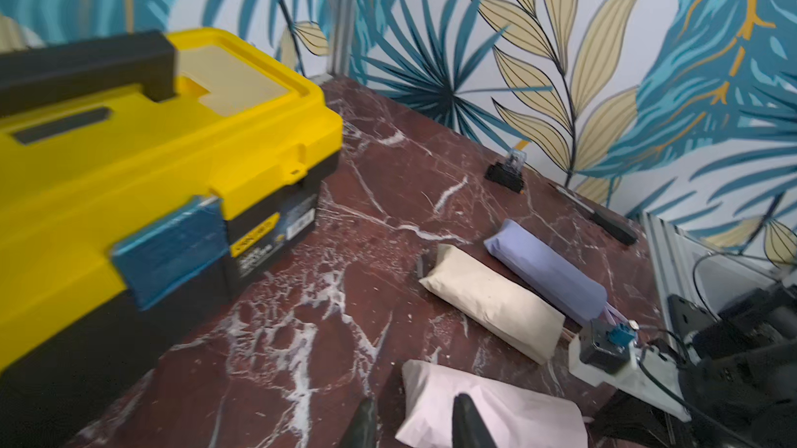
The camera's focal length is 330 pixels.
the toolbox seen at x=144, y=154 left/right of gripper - left
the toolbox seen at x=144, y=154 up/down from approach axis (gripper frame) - 3.2 centimeters up
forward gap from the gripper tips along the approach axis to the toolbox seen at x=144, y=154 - 13.2 centimeters
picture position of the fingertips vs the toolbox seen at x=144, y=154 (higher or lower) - lower
